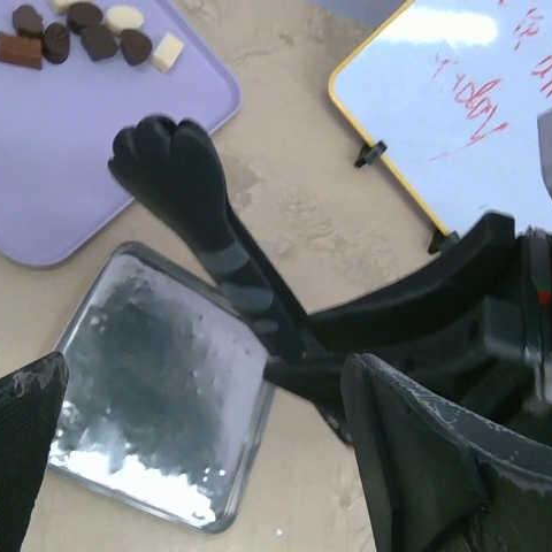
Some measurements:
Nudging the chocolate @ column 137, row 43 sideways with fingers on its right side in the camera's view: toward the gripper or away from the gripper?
away from the gripper
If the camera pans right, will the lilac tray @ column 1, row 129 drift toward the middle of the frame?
no
